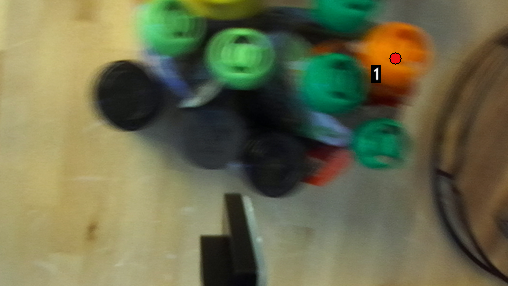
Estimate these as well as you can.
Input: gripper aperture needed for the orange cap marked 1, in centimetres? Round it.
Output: 4 centimetres
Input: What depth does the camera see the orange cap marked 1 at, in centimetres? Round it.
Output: 27 centimetres
